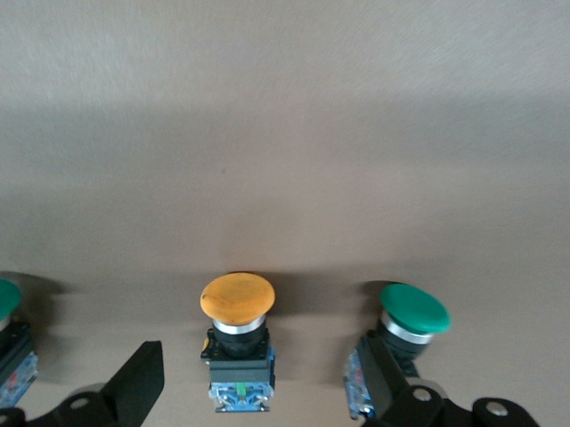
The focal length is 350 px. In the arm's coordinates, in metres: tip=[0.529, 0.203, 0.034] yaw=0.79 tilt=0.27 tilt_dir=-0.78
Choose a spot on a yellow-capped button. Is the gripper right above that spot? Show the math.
Yellow-capped button: at (234, 298)
Spot straight below the gripper: (268, 314)
Gap right in the picture ≈ -0.018 m
Gap up in the picture ≈ 0.012 m
Picture right, in the arm's axes = (cos(yaw), sin(yaw)) = (cos(0.79), sin(0.79)) = (0.704, 0.710)
Picture up, in the arm's axes = (-sin(yaw), cos(yaw)) = (-0.710, 0.704)
Move = gap right · picture right + gap up · picture up = -0.018 · (0.704, 0.710) + 0.012 · (-0.710, 0.704) = (-0.021, -0.004) m
Goal = tip + move = (0.529, 0.203) + (-0.021, -0.004) = (0.508, 0.199) m
Distance to move = √((-0.021)² + (-0.004)²) = 0.021 m
Lined up (within 0.02 m)? 0.021 ≥ 0.02, so no
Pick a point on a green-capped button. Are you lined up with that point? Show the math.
Green-capped button: at (411, 306)
Spot straight below the gripper: (268, 314)
Gap right in the picture ≈ 0.077 m
Gap up in the picture ≈ 0.003 m
Picture right, in the arm's axes = (cos(yaw), sin(yaw)) = (cos(0.79), sin(0.79)) = (0.704, 0.710)
Picture up, in the arm's axes = (-sin(yaw), cos(yaw)) = (-0.710, 0.704)
Move = gap right · picture right + gap up · picture up = 0.077 · (0.704, 0.710) + 0.003 · (-0.710, 0.704) = (0.052, 0.057) m
Goal = tip + move = (0.529, 0.203) + (0.052, 0.057) = (0.581, 0.260) m
Distance to move = √(0.052² + 0.057²) = 0.077 m
Lined up (within 0.02 m)? 0.077 ≥ 0.02, so no
